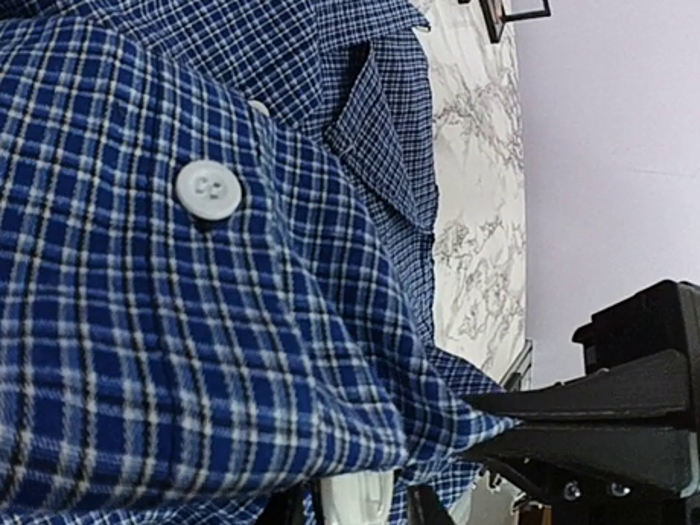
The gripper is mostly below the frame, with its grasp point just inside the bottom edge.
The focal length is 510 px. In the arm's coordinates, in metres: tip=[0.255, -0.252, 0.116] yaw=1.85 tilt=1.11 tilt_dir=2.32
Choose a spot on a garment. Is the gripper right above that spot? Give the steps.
Garment: pixel (3, 248)
Where the gripper would land: (356, 506)
Error right in the picture ≈ -0.047 m
Error up in the picture ≈ 0.053 m
Picture right, in the arm's axes = (cos(yaw), sin(yaw)) = (cos(1.85), sin(1.85)) = (-0.276, 0.961)
Picture up, in the arm's axes = (-sin(yaw), cos(yaw)) = (-0.961, -0.276)
Move = error right × picture right + error up × picture up = -0.047 × (-0.276, 0.961) + 0.053 × (-0.961, -0.276) = (-0.038, -0.060) m
Target = tip + move = (0.255, -0.252) + (-0.038, -0.060) = (0.217, -0.312) m
Distance to move = √((-0.038)² + (-0.060)²) = 0.071 m
Lined up (within 0.02 m)? 0.071 ≥ 0.02, so no
